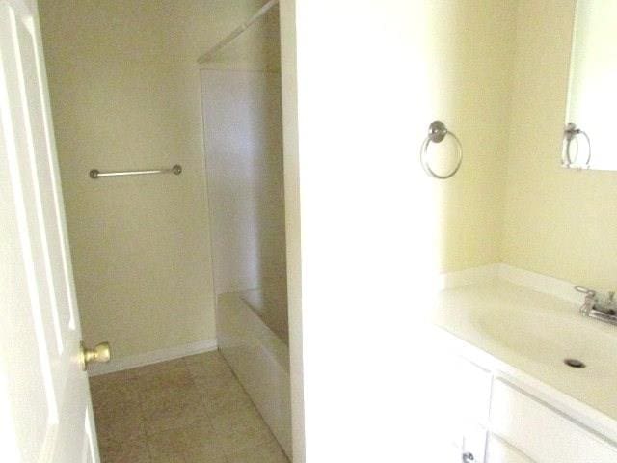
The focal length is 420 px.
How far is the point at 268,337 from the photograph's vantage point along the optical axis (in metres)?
2.20

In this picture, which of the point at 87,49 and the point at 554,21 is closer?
the point at 554,21

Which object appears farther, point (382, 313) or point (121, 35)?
point (121, 35)

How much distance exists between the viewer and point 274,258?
3027mm

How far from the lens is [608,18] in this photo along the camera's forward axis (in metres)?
1.30

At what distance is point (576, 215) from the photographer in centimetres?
145

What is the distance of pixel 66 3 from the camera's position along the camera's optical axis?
2.23 meters

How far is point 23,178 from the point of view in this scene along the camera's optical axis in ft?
2.16

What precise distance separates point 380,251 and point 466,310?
0.37 metres

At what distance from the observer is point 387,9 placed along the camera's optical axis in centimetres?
133

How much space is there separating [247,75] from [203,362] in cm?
188

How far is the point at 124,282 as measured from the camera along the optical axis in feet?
8.52

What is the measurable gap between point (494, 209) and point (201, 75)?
1.86 metres

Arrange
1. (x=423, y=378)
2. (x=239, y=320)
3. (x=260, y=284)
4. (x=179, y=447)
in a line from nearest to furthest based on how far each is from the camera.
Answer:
(x=423, y=378), (x=179, y=447), (x=239, y=320), (x=260, y=284)

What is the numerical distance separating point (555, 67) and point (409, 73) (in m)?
0.53

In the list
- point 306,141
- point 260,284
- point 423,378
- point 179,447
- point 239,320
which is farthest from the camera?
point 260,284

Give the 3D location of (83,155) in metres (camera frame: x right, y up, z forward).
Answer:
(-1.26, 0.42, 2.36)

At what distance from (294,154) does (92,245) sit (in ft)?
5.66

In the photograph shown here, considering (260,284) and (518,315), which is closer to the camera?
(518,315)

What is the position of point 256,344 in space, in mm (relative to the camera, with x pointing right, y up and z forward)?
(-269, -591, 2201)

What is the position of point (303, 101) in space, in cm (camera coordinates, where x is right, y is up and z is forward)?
(-2, 38, 124)

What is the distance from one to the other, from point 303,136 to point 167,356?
2.12 meters

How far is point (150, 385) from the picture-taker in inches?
99.1
